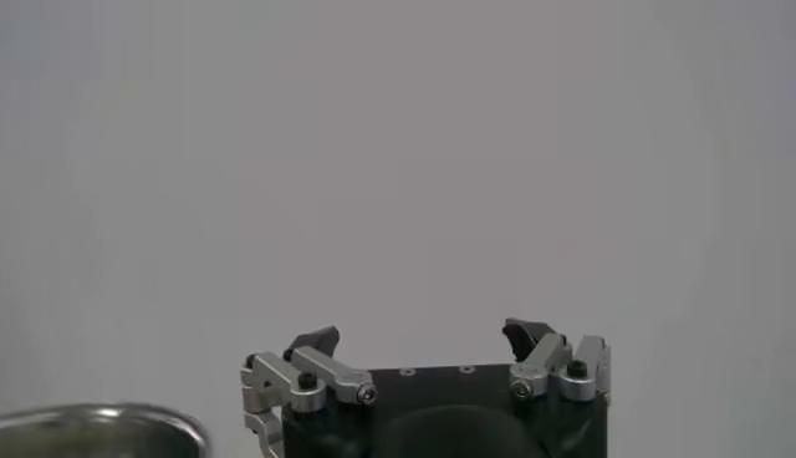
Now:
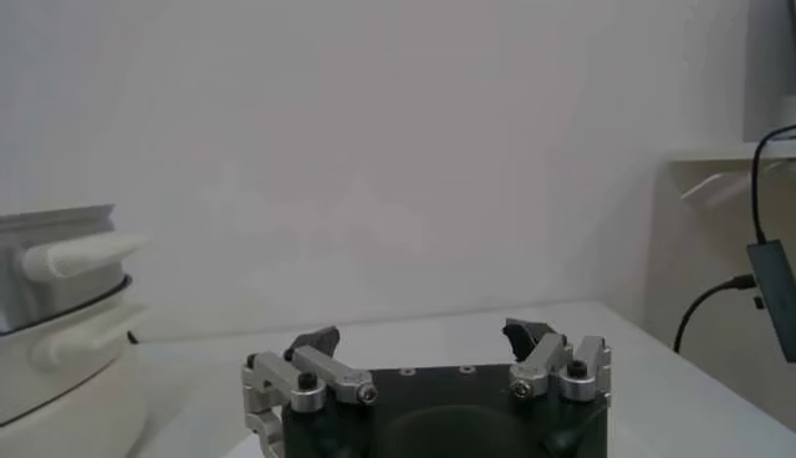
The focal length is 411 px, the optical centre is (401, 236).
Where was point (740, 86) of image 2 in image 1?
out of view
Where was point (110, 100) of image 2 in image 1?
[251, 248]
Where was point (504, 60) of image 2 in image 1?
[756, 268]
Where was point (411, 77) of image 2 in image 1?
[599, 273]
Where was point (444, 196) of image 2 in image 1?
[630, 440]
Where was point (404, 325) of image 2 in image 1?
out of view
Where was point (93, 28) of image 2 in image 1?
[251, 176]
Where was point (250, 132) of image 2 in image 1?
[383, 306]
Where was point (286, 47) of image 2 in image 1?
[440, 217]
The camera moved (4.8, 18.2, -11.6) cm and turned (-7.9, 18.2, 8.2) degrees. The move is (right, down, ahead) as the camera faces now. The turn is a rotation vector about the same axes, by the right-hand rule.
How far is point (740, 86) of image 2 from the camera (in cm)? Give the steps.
Match in image 1: out of view, so can't triangulate
Estimated depth ≈ 58.2 cm
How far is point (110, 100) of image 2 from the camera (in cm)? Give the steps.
Match in image 1: (251, 248)
Lens distortion: small
Without the rotation = (251, 248) rotated by (7.9, -18.2, -8.2) degrees = (77, 224)
Parallax in y = 224 - 100 = 124 px
Pixels from centre = 224 - 236 = -12 px
Depth = (focal length · move down - pixels from centre · move ahead) / parallax = (411 · 18.2 - (-12) · (-11.6)) / 124 = (7480.2 - 139.2) / 124 = 7341 / 124 = 59.2 cm
